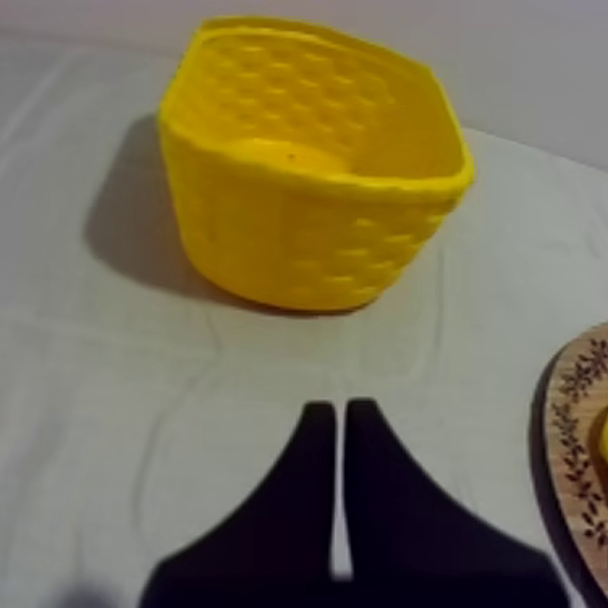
Q: Would the yellow basket make it through a 4 in-wide passage? (yes/no)
A: no
Q: In this picture, how far from the camera is the yellow basket in inches?
A: About 21.2 in.
